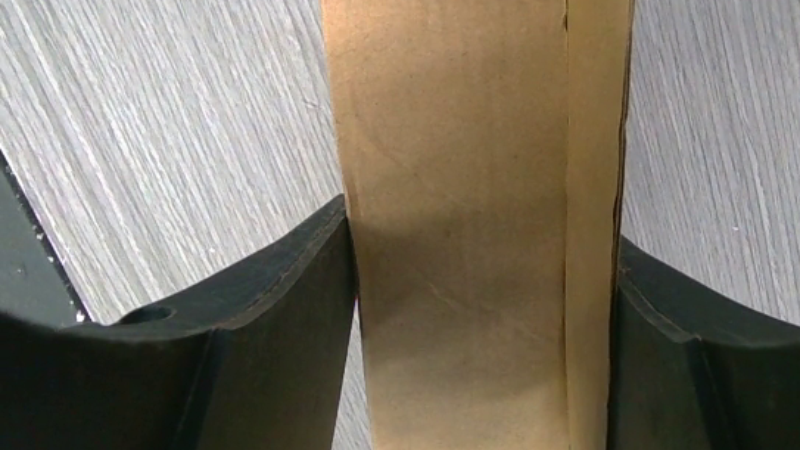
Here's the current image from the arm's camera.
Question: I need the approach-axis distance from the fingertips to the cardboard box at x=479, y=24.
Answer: 8 mm

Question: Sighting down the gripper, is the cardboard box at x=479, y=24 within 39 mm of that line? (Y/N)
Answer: N

